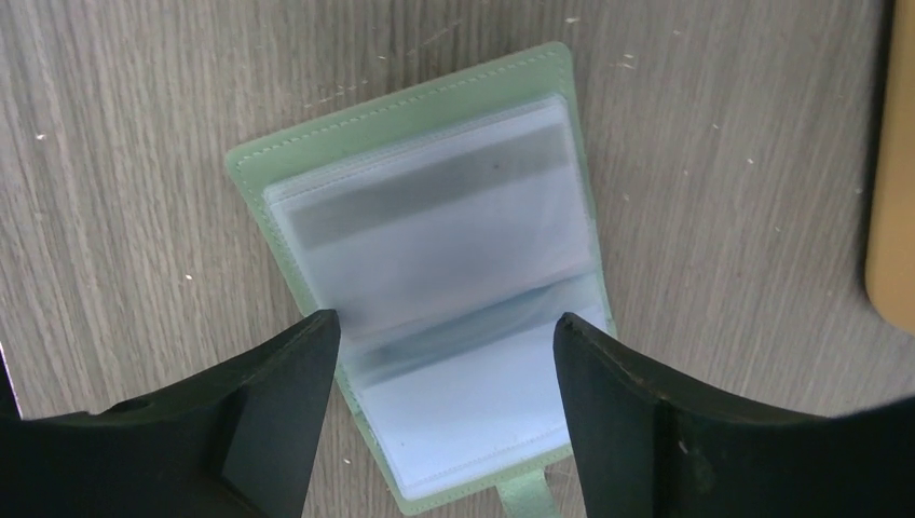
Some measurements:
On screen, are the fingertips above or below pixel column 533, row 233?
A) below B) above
A) below
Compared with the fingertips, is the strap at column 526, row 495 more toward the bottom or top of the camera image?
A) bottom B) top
A) bottom
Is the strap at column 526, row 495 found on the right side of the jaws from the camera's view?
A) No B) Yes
B) Yes
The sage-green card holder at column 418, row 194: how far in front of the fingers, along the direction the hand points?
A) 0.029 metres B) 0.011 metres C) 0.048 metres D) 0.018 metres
A) 0.029 metres
